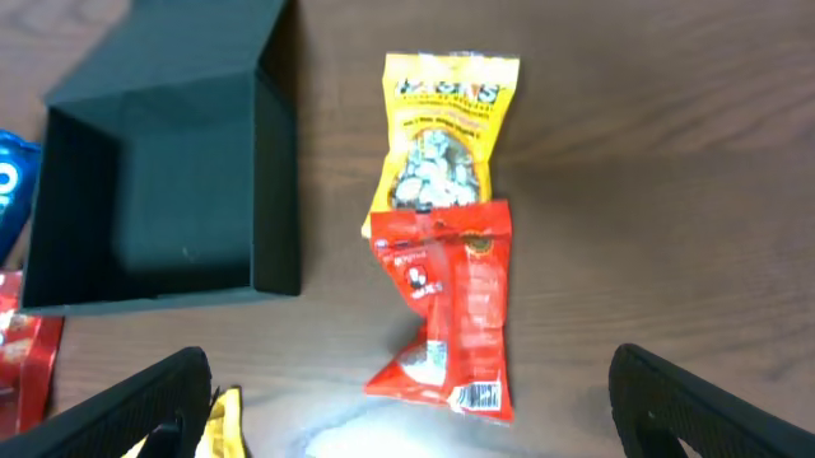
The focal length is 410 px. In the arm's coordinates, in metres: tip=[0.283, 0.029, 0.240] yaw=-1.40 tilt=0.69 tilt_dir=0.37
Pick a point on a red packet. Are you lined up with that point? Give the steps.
Red packet: at (452, 312)
Going straight down, the gripper lands at: (450, 347)
Offset right in the image: about 0.002 m
Offset up in the image: about 0.024 m
Image right, in the arm's axes = (cos(yaw), sin(yaw)) = (cos(-1.40), sin(-1.40)) = (0.170, -0.985)
Image up, in the arm's axes = (-sin(yaw), cos(yaw)) = (0.985, 0.170)
Move = offset right * image right + offset up * image up = 0.002 * (0.170, -0.985) + 0.024 * (0.985, 0.170) = (0.024, 0.002) m
Target = tip + move = (0.283, 0.029) + (0.024, 0.002) = (0.307, 0.031) m
Length of the move = sqrt(0.024^2 + 0.002^2) = 0.024 m
Lined up (within 0.02 m)? 0.024 >= 0.02, so no
